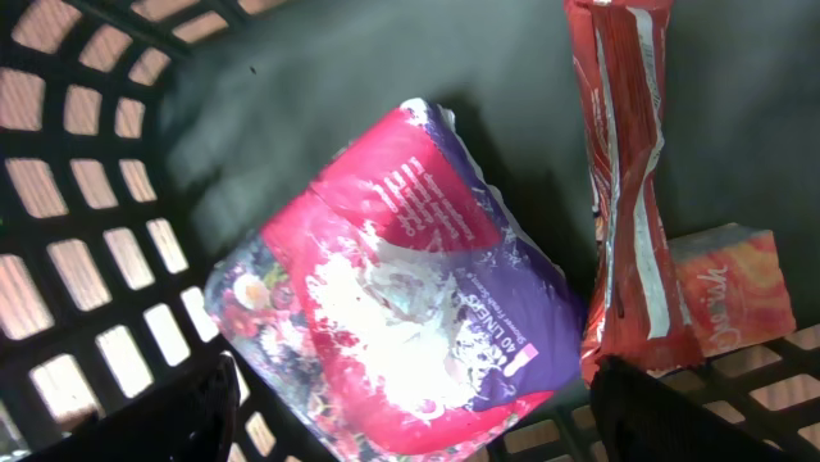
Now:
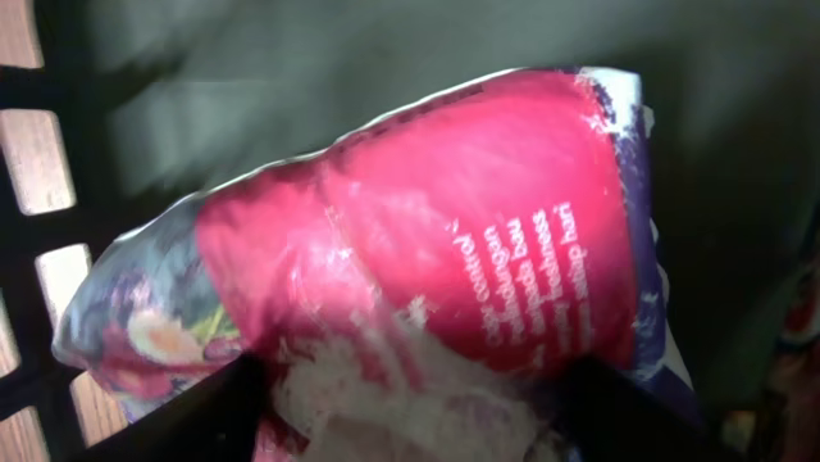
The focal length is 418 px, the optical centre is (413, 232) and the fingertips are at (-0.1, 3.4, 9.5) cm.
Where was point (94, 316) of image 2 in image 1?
[218, 290]
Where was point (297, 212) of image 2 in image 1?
[304, 203]
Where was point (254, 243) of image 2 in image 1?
[288, 226]
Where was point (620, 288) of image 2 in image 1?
[456, 186]
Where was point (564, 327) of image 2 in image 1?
[443, 216]
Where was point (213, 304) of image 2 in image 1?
[272, 262]
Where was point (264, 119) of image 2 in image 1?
[274, 187]
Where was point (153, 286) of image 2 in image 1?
[243, 265]
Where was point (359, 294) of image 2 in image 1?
[340, 229]
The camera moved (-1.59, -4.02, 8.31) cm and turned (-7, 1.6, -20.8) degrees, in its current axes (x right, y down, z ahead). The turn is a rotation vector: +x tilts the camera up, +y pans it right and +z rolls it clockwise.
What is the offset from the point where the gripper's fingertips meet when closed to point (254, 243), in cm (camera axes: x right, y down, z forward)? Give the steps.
In image 1: (288, 226)
Lens distortion: small
Corrected for the turn = (288, 226) rotated by (7, -1.6, 20.8) degrees = (293, 128)
Disparity in y = 128 - 243 = -115 px
Pixels from centre = 128 - 232 = -104 px
Depth = (focal length × move down - pixels from centre × move ahead) / disparity = (418 × (-4.02) - (-104) × 8.31) / (-115) = (-1680.36 - (-864.24)) / (-115) = -816.12 / (-115) = 7.1 cm
Right of the camera = (x - centre x) × depth / focal length = (254 - 413) × 7.1 / 418 = -2.7 cm
Down from the camera = (y - centre y) × depth / focal length = (243 - 232) × 7.1 / 418 = 0.2 cm
Offset = (right, down, depth) - fingertips = (-2.7, 0.2, 7.1) - (-0.1, 3.4, 9.5) = (-2.6, -3.2, -2.4) cm
Is that point where the fingertips would close? no
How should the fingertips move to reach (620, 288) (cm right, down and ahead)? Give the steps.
In image 1: (456, 186)
Lens distortion: small
Corrected for the turn = (456, 186) rotated by (7, -1.6, 20.8) degrees = (468, 151)
Disparity in x = 468 - 620 = -152 px
Pixels from centre = 468 - 413 = 55 px
Depth = (focal length × move right - pixels from centre × move ahead) / disparity = (418 × (-1.59) - 55 × 8.31) / (-152) = (-664.62 - 457.05) / (-152) = -1121.67 / (-152) = 7.4 cm
Right of the camera = (x - centre x) × depth / focal length = (620 - 413) × 7.4 / 418 = 3.7 cm
Down from the camera = (y - centre y) × depth / focal length = (288 - 232) × 7.4 / 418 = 1.0 cm
Offset = (right, down, depth) - fingertips = (3.7, 1.0, 7.4) - (-0.1, 3.4, 9.5) = (3.8, -2.4, -2.1) cm
Is that point where the fingertips would close? no
